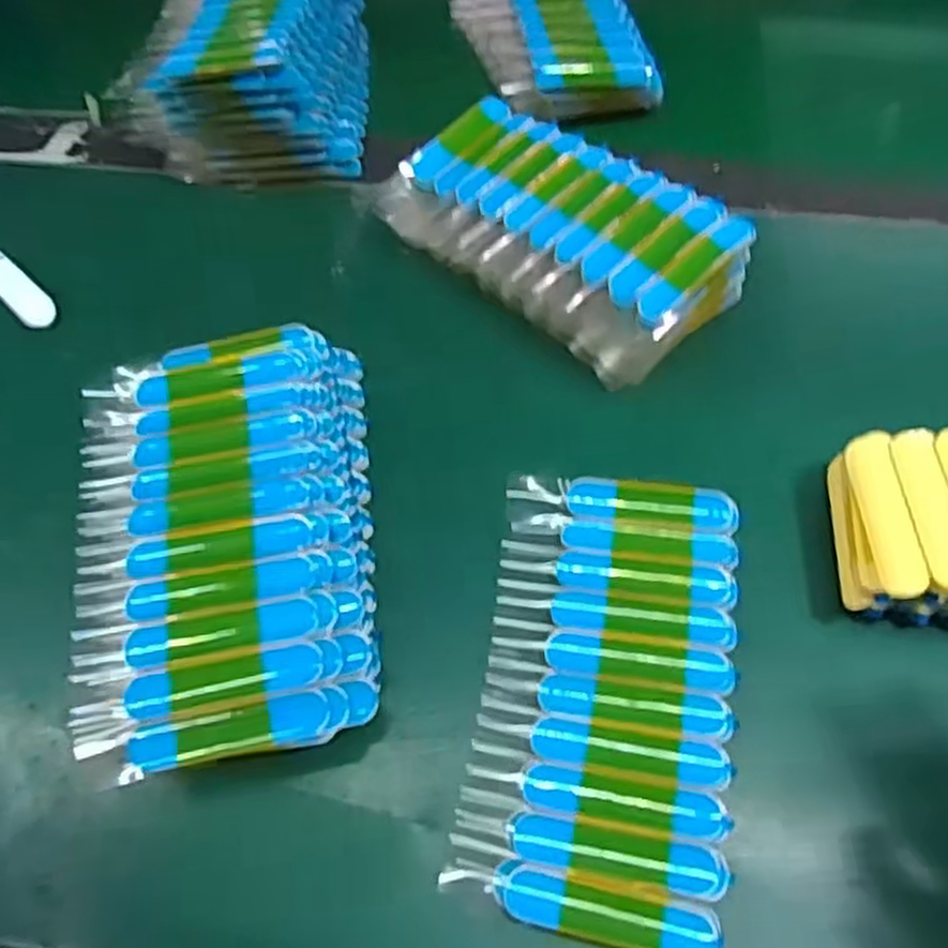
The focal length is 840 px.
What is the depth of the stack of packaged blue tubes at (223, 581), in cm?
31.2
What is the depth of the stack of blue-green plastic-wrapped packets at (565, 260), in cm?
38.1
